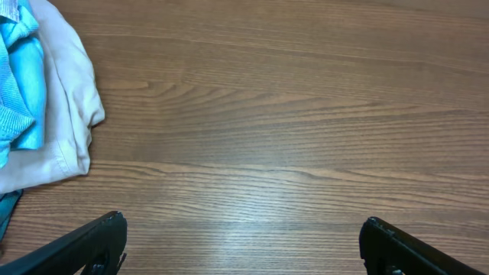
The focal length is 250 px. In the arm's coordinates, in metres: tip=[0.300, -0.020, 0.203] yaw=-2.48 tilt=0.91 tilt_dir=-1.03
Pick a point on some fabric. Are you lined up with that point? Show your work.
Fabric: at (36, 167)
Spot straight below the gripper: (215, 246)
Error right in the image ≈ -0.190 m
Error up in the image ≈ 0.069 m
Image right, in the arm's axes = (cos(yaw), sin(yaw)) = (cos(-2.48), sin(-2.48)) = (-0.789, -0.614)
Image up, in the arm's axes = (-sin(yaw), cos(yaw)) = (0.614, -0.789)
Move = error right × image right + error up × image up = -0.190 × (-0.789, -0.614) + 0.069 × (0.614, -0.789) = (0.192, 0.062) m
Goal = tip + move = (0.300, -0.020) + (0.192, 0.062) = (0.492, 0.042) m
Length of the move = √(0.192² + 0.062²) = 0.202 m
Lined up (within 0.02 m)? 0.202 ≥ 0.02, so no
